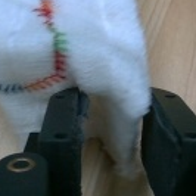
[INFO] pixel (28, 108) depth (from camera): 95 mm
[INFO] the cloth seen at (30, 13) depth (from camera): 93 mm
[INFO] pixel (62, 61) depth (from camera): 85 mm
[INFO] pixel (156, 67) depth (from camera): 132 mm
